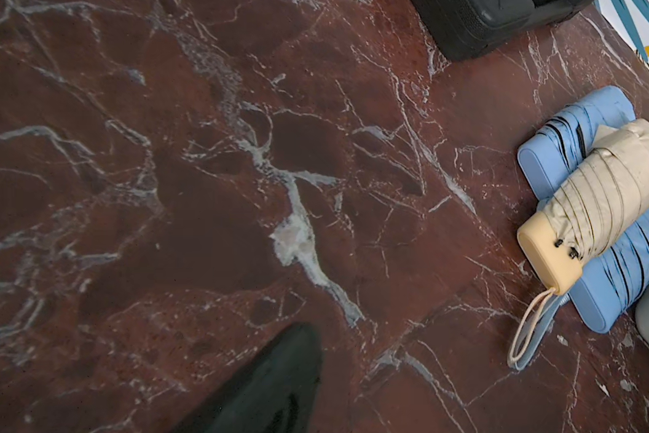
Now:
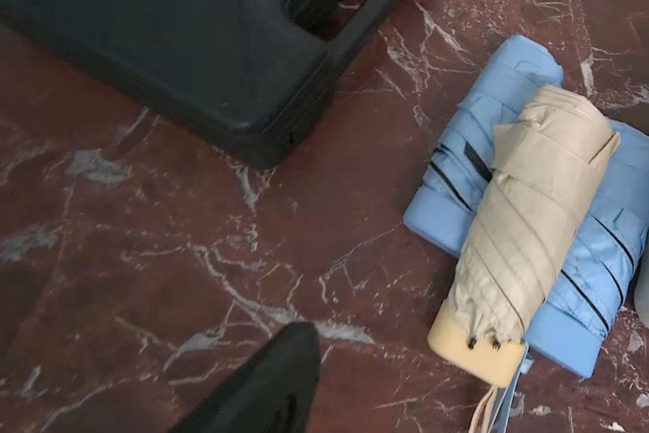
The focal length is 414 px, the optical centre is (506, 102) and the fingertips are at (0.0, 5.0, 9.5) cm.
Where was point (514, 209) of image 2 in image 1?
[611, 174]
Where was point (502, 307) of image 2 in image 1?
[585, 230]
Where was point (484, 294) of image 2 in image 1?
[576, 216]
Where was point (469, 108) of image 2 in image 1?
[584, 107]
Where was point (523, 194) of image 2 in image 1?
[620, 169]
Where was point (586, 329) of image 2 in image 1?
[616, 294]
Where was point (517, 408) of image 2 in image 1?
[548, 326]
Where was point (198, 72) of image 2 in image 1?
out of view
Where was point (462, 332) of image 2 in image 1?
[552, 233]
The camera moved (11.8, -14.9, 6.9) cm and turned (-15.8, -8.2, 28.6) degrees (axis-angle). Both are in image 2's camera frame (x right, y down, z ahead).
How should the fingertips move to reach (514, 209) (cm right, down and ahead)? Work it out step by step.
Match in image 1: (611, 174)
Lens distortion: small
Corrected for the turn = (611, 174) rotated by (15.8, 8.2, -28.6) degrees = (670, -14)
Parallax in y = -14 - 209 = -223 px
Pixels from centre = -14 - 102 = -116 px
Depth = (focal length · move down - pixels from centre · move ahead) / parallax = (414 · (-14.9) - (-116) · 6.9) / (-223) = (-6168.6 - (-800.4)) / (-223) = -5368.2 / (-223) = 24.1 cm
Right of the camera ≈ 0.5 cm
Down from the camera ≈ 5.8 cm
From the fingertips = (right, down, depth) - fingertips = (0.5, 5.8, 24.1) - (0.0, 5.0, 9.5) = (0.5, 0.8, 14.6) cm
Would the fingertips close on that exact spot? no
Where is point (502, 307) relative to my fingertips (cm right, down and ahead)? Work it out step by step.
Match in image 1: (585, 230)
Lens distortion: small
Corrected for the turn = (585, 230) rotated by (15.8, 8.2, -28.6) degrees = (668, 51)
Parallax in y = 51 - 307 = -256 px
Pixels from centre = 51 - 102 = -51 px
Depth = (focal length · move down - pixels from centre · move ahead) / parallax = (414 · (-14.9) - (-51) · 6.9) / (-256) = (-6168.6 - (-351.9)) / (-256) = -5816.7 / (-256) = 22.7 cm
Right of the camera ≈ -0.2 cm
Down from the camera ≈ 10.5 cm
From the fingertips = (right, down, depth) - fingertips = (-0.2, 10.5, 22.7) - (0.0, 5.0, 9.5) = (-0.2, 5.5, 13.2) cm
Would the fingertips close on that exact spot? no
